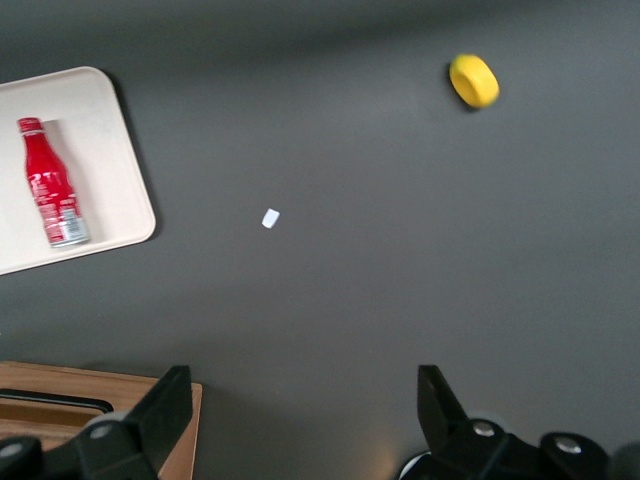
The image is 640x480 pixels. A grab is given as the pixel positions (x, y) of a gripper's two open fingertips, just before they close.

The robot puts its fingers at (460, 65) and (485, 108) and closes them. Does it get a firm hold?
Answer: No

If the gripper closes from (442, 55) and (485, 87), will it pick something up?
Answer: No

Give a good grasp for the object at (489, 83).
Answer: [[449, 97], [492, 68]]

